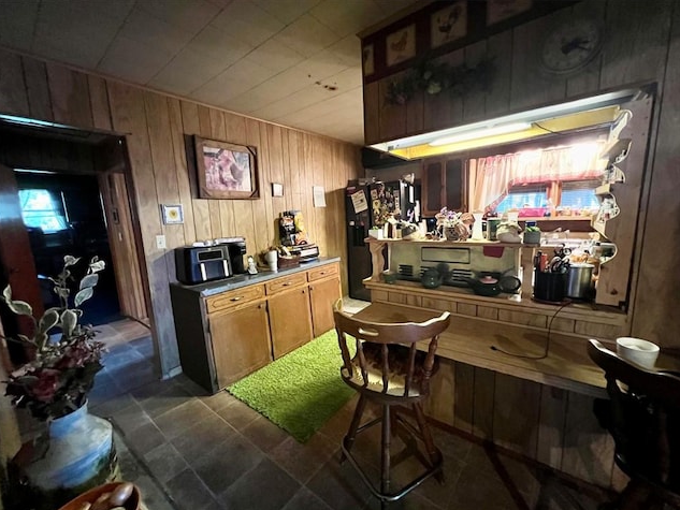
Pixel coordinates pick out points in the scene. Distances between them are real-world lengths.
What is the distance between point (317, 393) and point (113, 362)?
221 cm

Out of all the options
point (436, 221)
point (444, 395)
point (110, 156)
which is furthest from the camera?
point (110, 156)

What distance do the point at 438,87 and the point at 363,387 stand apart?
1.58 m

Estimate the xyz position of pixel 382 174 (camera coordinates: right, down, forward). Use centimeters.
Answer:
(73, -138, 472)

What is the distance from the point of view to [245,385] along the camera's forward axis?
2345mm

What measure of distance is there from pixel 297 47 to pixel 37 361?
6.82 feet

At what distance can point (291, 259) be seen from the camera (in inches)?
120

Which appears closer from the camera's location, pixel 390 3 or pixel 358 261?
pixel 390 3

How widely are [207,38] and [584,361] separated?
8.69 feet

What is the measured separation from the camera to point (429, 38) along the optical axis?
1506 mm

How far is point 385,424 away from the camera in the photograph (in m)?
1.32

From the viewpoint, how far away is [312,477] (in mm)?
1498

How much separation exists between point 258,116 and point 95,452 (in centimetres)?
297

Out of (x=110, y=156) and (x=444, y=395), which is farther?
(x=110, y=156)

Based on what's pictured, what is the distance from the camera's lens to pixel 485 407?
164cm

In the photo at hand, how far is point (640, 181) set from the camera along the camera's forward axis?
1.18 metres

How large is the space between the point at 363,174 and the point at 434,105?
3229mm

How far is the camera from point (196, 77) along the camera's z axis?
2140 millimetres

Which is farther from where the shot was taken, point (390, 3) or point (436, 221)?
point (436, 221)

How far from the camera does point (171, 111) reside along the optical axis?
2430mm

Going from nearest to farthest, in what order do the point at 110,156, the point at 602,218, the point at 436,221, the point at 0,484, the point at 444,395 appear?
the point at 0,484, the point at 602,218, the point at 444,395, the point at 436,221, the point at 110,156

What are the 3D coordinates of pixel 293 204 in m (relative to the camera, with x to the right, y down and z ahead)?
(-0.60, -0.65, 3.54)

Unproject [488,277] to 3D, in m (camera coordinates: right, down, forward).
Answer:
(0.92, 0.14, 1.72)
